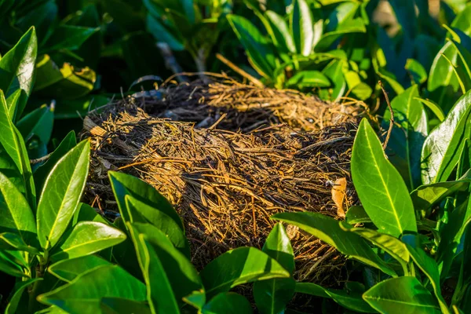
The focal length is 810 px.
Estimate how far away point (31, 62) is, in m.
0.42
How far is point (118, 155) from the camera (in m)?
0.41
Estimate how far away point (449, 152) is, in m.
0.42
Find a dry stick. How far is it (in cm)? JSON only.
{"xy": [392, 115], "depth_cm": 42.5}
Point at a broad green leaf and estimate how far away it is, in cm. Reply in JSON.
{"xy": [336, 237], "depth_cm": 36.0}
